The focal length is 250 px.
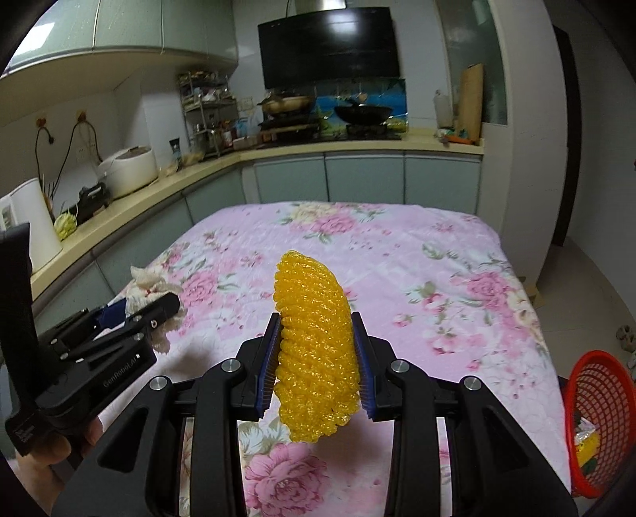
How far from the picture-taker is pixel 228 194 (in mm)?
1071

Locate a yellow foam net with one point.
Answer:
(313, 341)

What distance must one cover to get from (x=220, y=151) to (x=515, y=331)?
1461 mm

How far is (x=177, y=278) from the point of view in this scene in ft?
1.18

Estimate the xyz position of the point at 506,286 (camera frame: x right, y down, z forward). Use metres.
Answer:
(0.255, 0.034, 0.254)

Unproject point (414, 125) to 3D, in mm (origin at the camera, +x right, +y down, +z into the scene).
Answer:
(628, -867, 1295)

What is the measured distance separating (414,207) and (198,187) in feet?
2.60

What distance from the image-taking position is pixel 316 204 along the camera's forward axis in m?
0.54

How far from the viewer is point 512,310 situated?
218 mm

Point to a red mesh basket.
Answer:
(600, 402)

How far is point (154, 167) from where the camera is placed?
2.970 ft

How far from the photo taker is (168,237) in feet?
2.38

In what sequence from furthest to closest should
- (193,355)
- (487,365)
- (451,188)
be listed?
1. (451,188)
2. (193,355)
3. (487,365)

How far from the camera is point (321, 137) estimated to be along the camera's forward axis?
1204 mm

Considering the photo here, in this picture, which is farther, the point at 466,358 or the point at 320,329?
the point at 466,358

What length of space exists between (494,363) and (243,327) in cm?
27.1

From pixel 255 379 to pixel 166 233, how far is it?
0.82 meters

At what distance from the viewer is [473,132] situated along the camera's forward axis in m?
0.83

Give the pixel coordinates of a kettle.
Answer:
[32, 218]

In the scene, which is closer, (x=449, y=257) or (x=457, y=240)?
(x=449, y=257)
